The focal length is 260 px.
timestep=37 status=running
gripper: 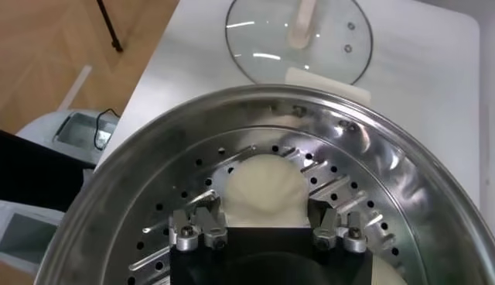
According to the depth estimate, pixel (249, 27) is 19.1 in from the camera.
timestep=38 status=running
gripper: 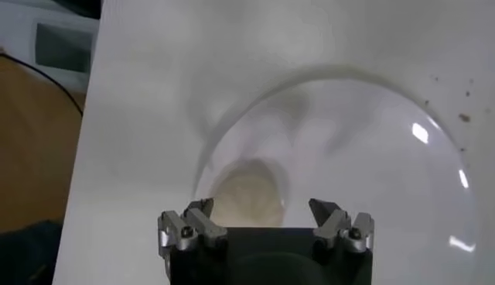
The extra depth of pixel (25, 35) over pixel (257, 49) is 18.4 in.
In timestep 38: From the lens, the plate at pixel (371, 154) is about 11.8 in away.
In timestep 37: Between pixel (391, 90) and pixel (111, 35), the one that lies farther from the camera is pixel (111, 35).
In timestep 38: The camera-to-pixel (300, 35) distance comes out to 11.9 in.
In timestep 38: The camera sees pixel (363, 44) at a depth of 12.1 in.
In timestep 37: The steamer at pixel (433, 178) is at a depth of 7.6 in.
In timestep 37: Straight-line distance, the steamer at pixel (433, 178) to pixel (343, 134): 2.9 in.
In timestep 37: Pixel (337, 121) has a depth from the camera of 8.6 in.
